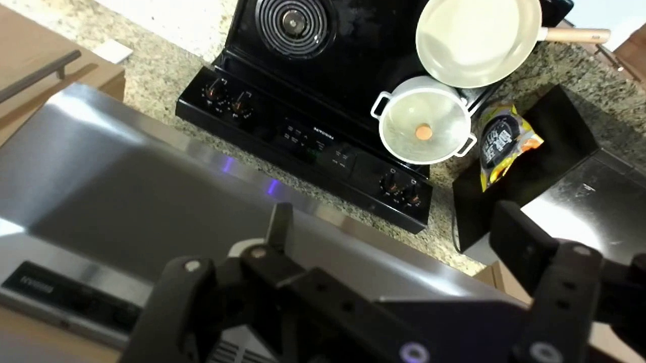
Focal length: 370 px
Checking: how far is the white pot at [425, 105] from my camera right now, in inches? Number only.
38.1

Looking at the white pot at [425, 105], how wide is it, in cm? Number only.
22.5

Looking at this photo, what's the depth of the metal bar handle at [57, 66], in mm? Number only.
519

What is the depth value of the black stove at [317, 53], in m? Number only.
1.026

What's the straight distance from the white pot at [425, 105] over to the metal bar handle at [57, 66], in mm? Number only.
780

